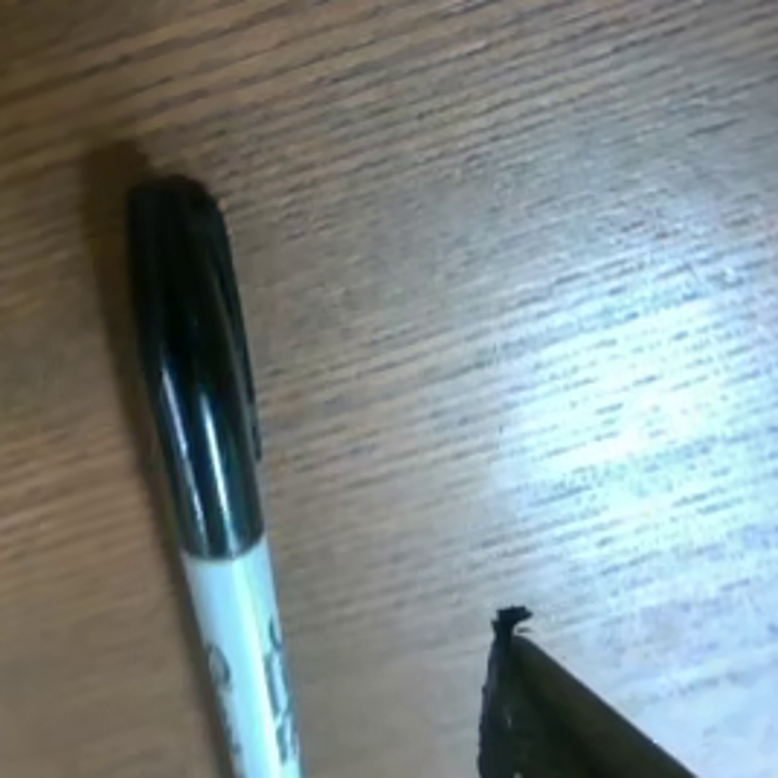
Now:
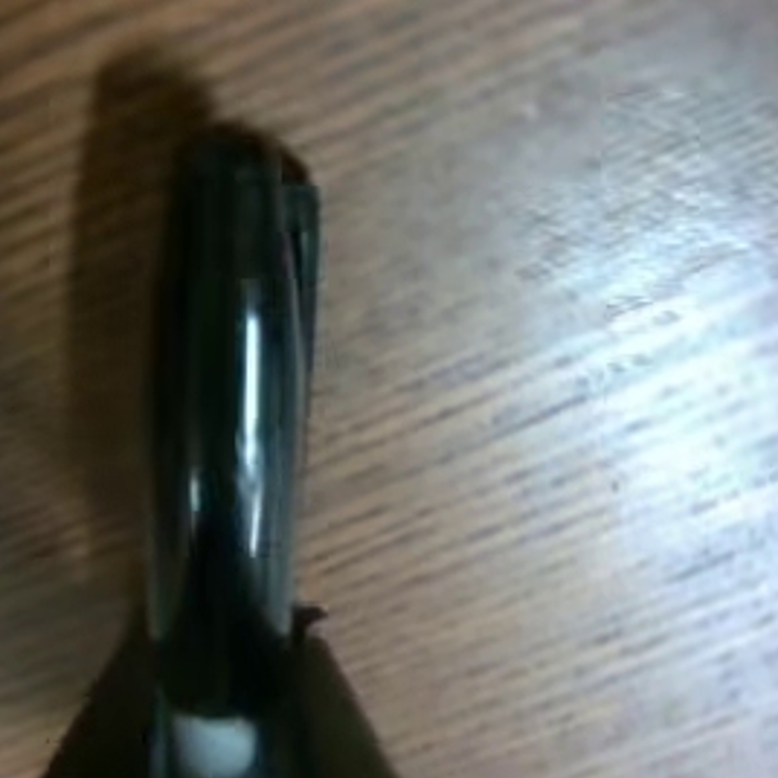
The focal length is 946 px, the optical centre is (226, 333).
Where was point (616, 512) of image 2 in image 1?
[503, 447]
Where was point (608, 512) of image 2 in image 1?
[497, 447]
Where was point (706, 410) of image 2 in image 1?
[564, 382]
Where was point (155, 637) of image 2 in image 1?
moved
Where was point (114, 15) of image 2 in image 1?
[209, 92]
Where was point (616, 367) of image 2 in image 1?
[505, 345]
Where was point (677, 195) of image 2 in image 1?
[547, 235]
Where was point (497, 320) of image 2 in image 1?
[429, 305]
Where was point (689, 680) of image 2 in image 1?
[548, 582]
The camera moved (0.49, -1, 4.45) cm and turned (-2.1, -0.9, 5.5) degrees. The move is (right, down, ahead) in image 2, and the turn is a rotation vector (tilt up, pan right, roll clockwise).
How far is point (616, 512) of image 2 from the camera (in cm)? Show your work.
Match in image 1: (503, 447)
Lens distortion: small
Corrected for the turn = (503, 447) rotated by (2.1, 0.9, -5.5) degrees = (526, 385)
Disparity in y = 385 - 512 = -127 px
Pixels from centre = 385 - 333 = 52 px
Depth = (focal length × move down - pixels from centre × move ahead) / disparity = (946 × (-1) - 52 × 4.45) / (-127) = (-946 - 231.4) / (-127) = -1177.4 / (-127) = 9.3 cm
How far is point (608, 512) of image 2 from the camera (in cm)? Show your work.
Match in image 1: (497, 447)
Lens distortion: small
Corrected for the turn = (497, 447) rotated by (2.1, 0.9, -5.5) degrees = (520, 385)
Disparity in y = 385 - 512 = -127 px
Pixels from centre = 385 - 333 = 52 px
Depth = (focal length × move down - pixels from centre × move ahead) / disparity = (946 × (-1) - 52 × 4.45) / (-127) = (-946 - 231.4) / (-127) = -1177.4 / (-127) = 9.3 cm
